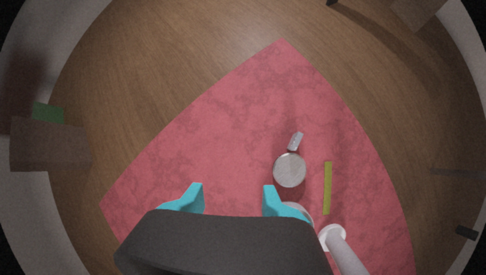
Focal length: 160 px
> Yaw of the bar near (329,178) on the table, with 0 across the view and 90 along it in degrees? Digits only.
88
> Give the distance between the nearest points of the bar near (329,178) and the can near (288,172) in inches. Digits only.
2.3
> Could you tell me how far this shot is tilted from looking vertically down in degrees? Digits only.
10
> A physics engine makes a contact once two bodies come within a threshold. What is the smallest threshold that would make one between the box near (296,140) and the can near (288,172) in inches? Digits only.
0.2
